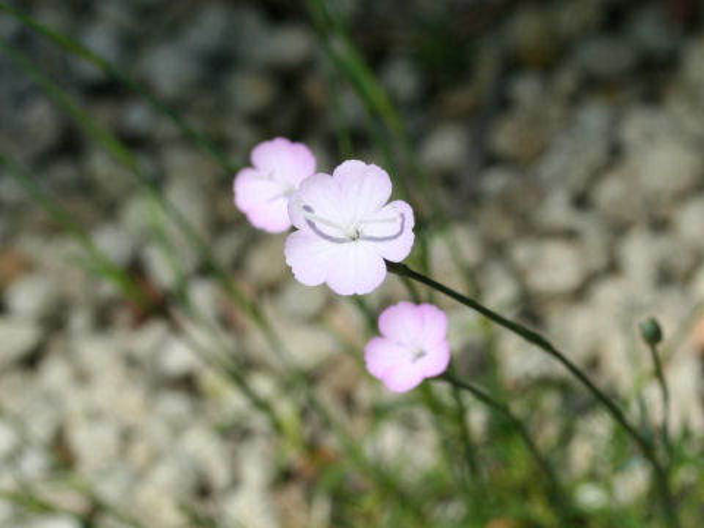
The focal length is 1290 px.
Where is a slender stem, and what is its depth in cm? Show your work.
Position in the image: (663, 395)
Edge pixels: (653, 343), (669, 452)
Apparent span = sqrt((669 - 653)^2 + (452 - 343)^2) = 110 px
True span ≈ 2.2 cm
Distance from the camera = focal length * true span / apparent span = 1290 * 2.2 / 110 = 25.8 cm
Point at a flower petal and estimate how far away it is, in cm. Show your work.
Position in the image: (261, 201)
Edge pixels: (238, 172), (283, 231)
Apparent span = sqrt((283 - 238)^2 + (231 - 172)^2) = 74 px
True span ≈ 1.4 cm
Distance from the camera = focal length * true span / apparent span = 1290 * 1.4 / 74 = 24.4 cm
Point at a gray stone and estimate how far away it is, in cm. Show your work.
Position in the image: (550, 266)
Edge pixels: (511, 253), (587, 276)
Apparent span = sqrt((587 - 511)^2 + (276 - 253)^2) = 79 px
True span ≈ 2.8 cm
Distance from the camera = focal length * true span / apparent span = 1290 * 2.8 / 79 = 45.7 cm
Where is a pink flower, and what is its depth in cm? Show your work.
Position in the image: (348, 229)
Edge pixels: (311, 285), (385, 170)
Apparent span = sqrt((385 - 311)^2 + (285 - 170)^2) = 137 px
True span ≈ 2.3 cm
Distance from the camera = focal length * true span / apparent span = 1290 * 2.3 / 137 = 21.7 cm
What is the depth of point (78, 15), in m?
0.579
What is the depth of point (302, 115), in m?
0.527
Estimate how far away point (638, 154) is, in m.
0.466
